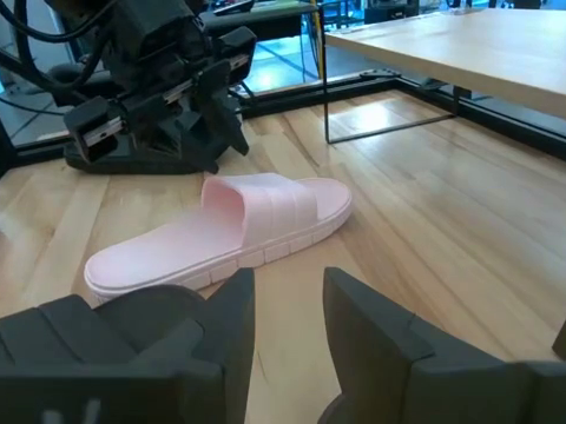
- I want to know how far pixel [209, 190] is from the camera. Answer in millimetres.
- The camera is 363mm from pixel [209, 190].
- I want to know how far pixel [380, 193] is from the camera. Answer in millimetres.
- The camera is 421mm from pixel [380, 193].
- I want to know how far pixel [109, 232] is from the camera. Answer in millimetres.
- The camera is 416mm from pixel [109, 232].
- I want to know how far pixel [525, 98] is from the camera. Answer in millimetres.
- The camera is 215mm from pixel [525, 98].
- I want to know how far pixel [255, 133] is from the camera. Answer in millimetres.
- The camera is 636mm from pixel [255, 133].
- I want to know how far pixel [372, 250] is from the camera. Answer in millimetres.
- The camera is 341mm from pixel [372, 250].
